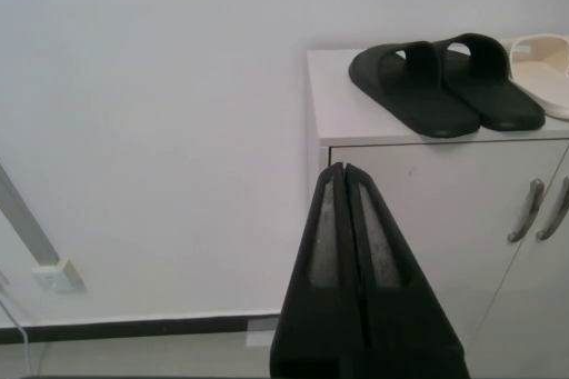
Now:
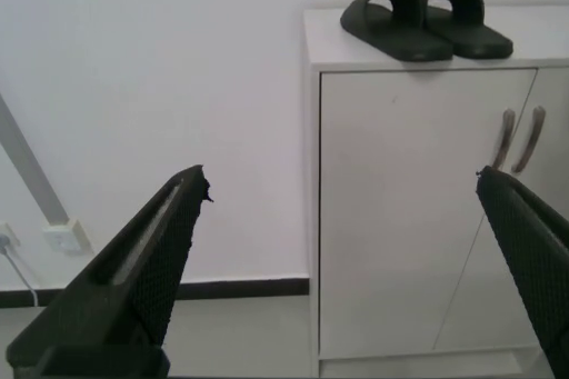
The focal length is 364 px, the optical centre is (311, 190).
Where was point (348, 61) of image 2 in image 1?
[360, 136]
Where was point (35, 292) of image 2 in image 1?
[22, 329]
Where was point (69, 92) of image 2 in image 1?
[57, 134]
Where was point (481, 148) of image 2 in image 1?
[505, 216]
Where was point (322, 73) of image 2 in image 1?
[332, 148]
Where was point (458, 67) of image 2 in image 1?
[483, 139]
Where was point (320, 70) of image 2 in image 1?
[330, 145]
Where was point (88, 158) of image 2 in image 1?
[79, 199]
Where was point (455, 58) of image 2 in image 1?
[480, 129]
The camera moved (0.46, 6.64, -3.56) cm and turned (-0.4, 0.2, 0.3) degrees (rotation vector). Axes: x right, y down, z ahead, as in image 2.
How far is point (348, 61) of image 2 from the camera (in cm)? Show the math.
In image 1: (360, 136)
Lens distortion: small
Without the rotation = (360, 136) rotated by (0.4, -0.2, -0.3) degrees = (358, 133)
Parallax in y = 133 - 61 = 72 px
Pixels from centre = 133 - 190 = -57 px
Depth = (focal length * move down - pixels from centre * move ahead) / parallax = (364 * 6.64 - (-57) * (-3.56)) / 72 = (2416.96 - 202.92) / 72 = 2214.04 / 72 = 30.8 cm
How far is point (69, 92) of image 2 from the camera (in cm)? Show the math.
In image 1: (57, 134)
Lens distortion: small
Without the rotation = (57, 134) rotated by (0.4, -0.2, -0.3) degrees = (55, 133)
Parallax in y = 133 - 92 = 41 px
Pixels from centre = 133 - 190 = -57 px
Depth = (focal length * move down - pixels from centre * move ahead) / parallax = (364 * 6.64 - (-57) * (-3.56)) / 41 = (2416.96 - 202.92) / 41 = 2214.04 / 41 = 54.0 cm
